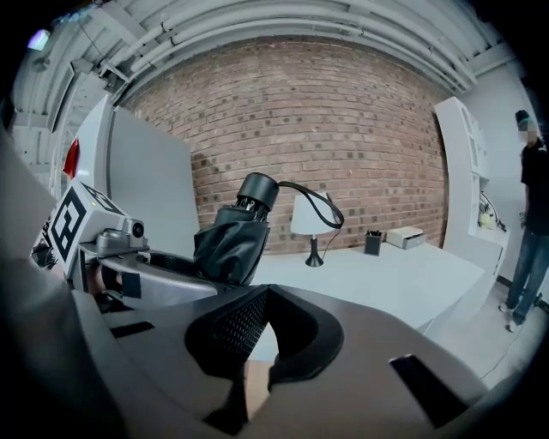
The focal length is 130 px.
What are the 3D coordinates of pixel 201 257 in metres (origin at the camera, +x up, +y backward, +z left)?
(-0.032, -0.099, 0.060)

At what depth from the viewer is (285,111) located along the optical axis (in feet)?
2.113

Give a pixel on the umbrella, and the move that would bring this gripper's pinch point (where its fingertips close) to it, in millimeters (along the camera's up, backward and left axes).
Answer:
[231, 245], offset (32, 5, 27)

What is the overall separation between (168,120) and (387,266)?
1.663 m

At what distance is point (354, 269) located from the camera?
531mm

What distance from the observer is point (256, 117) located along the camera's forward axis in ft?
2.160

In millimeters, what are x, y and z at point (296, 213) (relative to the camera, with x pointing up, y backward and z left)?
(27, -584, -107)

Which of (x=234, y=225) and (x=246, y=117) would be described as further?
(x=246, y=117)

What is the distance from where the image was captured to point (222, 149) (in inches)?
27.78

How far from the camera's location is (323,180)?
71.2 centimetres

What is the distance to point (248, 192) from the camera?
0.123 meters

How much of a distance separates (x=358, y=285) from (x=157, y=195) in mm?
882

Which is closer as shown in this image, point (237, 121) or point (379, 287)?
point (379, 287)

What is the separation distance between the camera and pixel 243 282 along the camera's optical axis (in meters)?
0.107

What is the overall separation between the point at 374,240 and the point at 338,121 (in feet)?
2.403

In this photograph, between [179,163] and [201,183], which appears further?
[201,183]

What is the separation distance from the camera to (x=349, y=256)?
65.2 cm

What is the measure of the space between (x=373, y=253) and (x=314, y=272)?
14.48 inches
